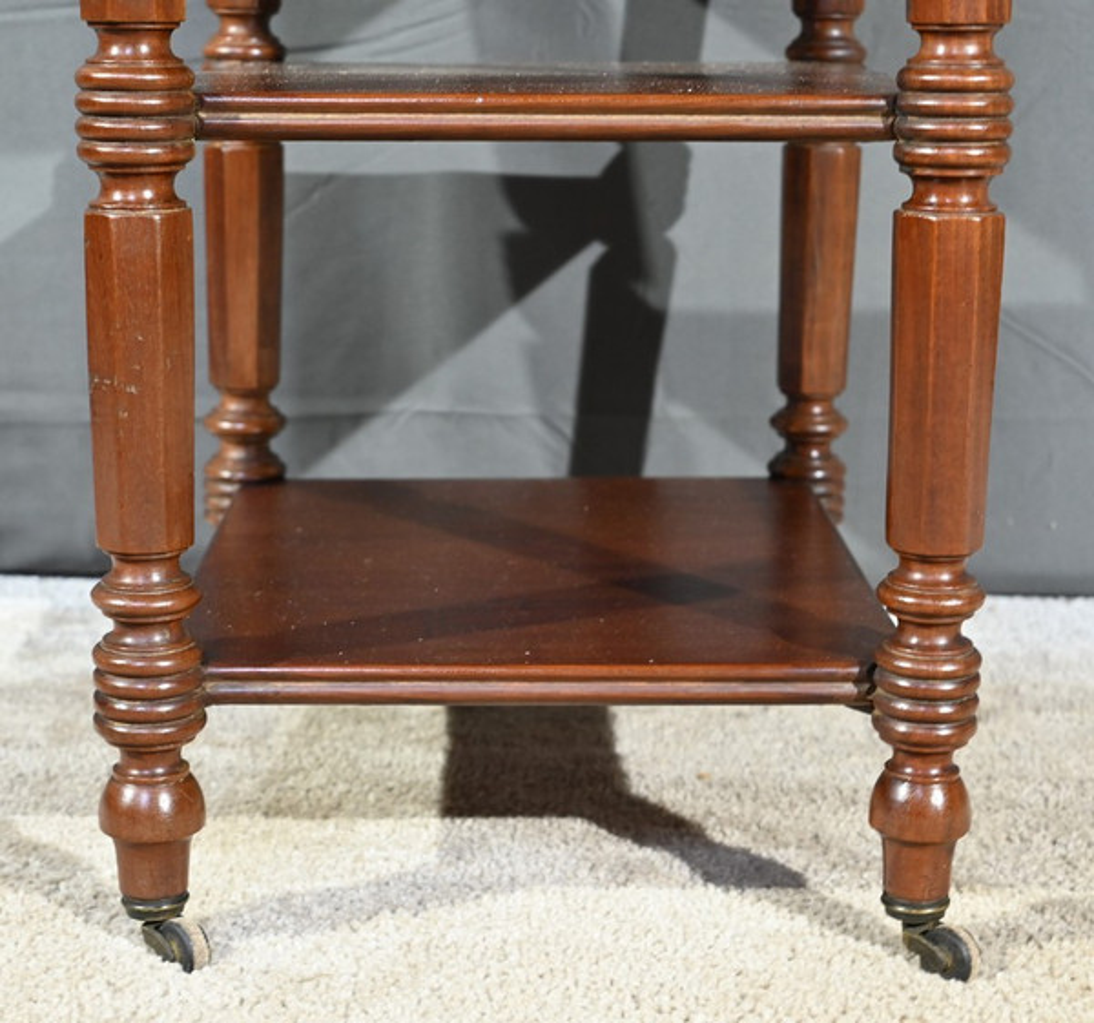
the lower wooden shelf near (536, 595) camera range - 152 centimetres.
the point at (664, 376) distance to camera - 197 centimetres.
the point at (619, 786) depth (from camera) - 162 centimetres.
camera-to-point at (952, 409) distance - 136 centimetres.
